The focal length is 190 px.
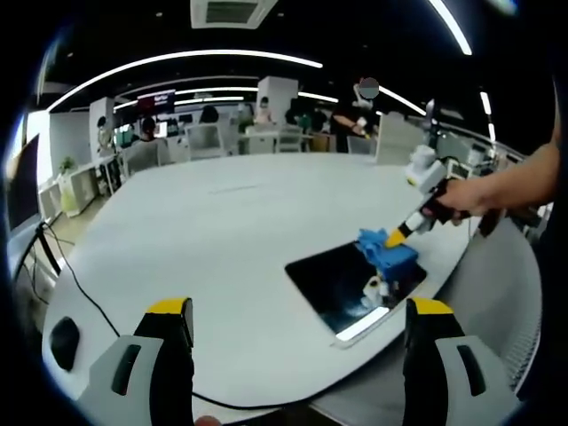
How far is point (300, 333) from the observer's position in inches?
7.77

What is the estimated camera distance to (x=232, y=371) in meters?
0.14

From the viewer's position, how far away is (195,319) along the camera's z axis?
195mm

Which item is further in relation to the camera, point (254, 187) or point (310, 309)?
point (254, 187)

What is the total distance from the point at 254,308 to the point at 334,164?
3.213 ft

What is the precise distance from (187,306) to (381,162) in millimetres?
1352

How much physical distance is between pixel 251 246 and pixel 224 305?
0.14 m

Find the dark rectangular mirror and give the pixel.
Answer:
(342, 280)

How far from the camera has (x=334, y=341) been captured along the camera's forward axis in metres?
0.19

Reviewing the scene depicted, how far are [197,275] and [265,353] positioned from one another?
16.6 centimetres

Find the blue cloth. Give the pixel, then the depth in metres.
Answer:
(387, 251), 0.307 metres

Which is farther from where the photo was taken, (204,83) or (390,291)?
(204,83)

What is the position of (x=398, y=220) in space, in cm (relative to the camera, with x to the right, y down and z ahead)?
(29.8, 1.0, 47.8)

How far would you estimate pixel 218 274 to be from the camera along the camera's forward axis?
273 mm

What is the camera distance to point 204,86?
7.999 feet

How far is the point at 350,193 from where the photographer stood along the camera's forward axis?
636mm

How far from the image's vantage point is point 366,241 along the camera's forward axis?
13.42 inches

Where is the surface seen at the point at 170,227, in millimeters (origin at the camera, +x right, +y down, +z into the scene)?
(-287, 25, 374)

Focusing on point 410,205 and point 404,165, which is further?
point 404,165
